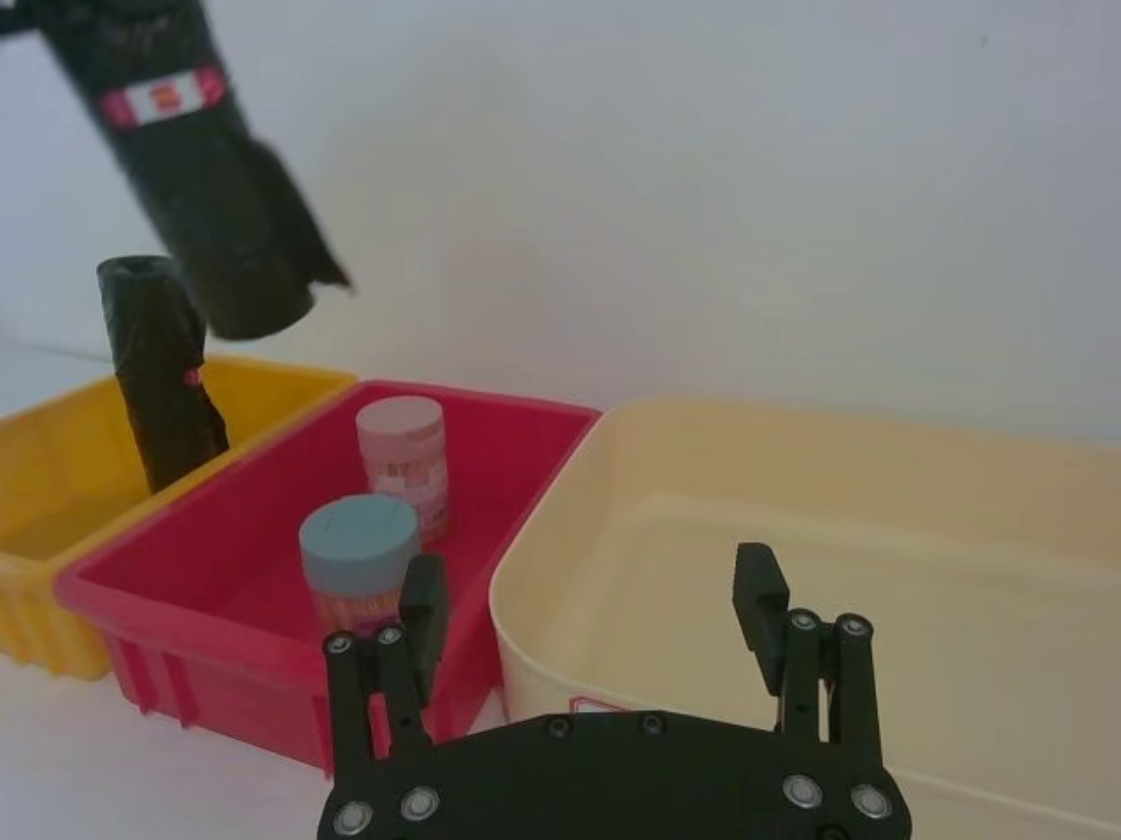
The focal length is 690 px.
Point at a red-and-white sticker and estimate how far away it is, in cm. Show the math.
Pixel: (153, 100)
Endpoints: (104, 112), (225, 83)
Apparent size = sqrt((225 - 104)**2 + (112 - 83)**2) = 124 px
Physical size ~ 3.7 cm
Distance = focal length * physical size / apparent size = 690 * 3.7 / 124 = 20.6 cm
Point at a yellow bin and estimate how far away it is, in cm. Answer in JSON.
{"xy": [72, 471], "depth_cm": 44.5}
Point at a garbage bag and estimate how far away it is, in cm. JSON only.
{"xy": [158, 333], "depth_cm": 40.3}
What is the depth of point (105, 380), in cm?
45.4
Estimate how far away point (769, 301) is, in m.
0.469
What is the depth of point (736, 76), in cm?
41.9
